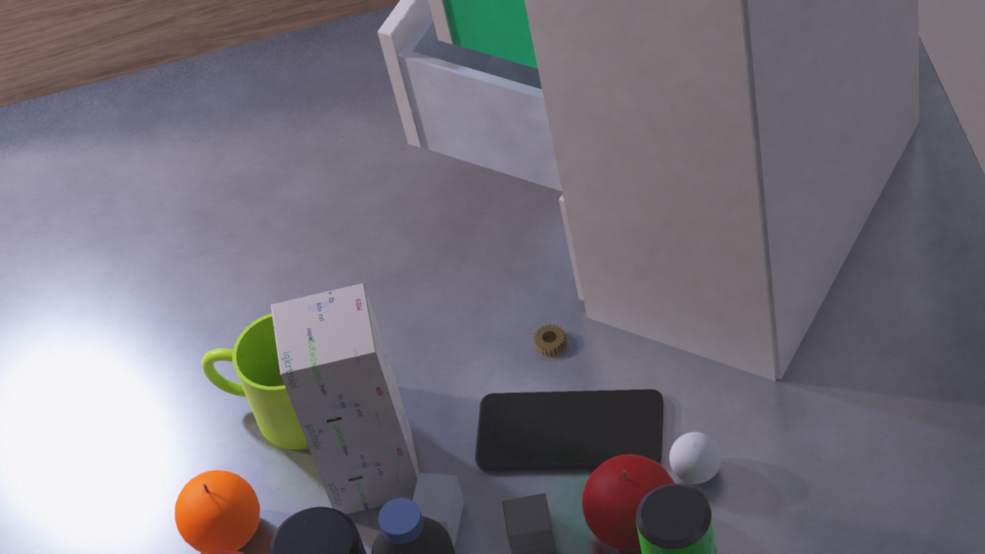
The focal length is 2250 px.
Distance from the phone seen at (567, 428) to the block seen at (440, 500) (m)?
The estimated distance from the phone seen at (567, 428) to the block seen at (440, 500) is 0.13m.

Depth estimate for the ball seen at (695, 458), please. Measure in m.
The camera sees the ball seen at (695, 458) at a depth of 1.71m.

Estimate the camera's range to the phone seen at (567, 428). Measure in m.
Along the camera's viewing axis, the phone seen at (567, 428) is 1.78m out.

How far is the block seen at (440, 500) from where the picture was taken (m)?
The photo places the block seen at (440, 500) at a depth of 1.72m.

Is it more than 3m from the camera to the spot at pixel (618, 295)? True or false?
false

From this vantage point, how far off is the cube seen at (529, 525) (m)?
The cube seen at (529, 525) lies at roughly 1.70m from the camera.

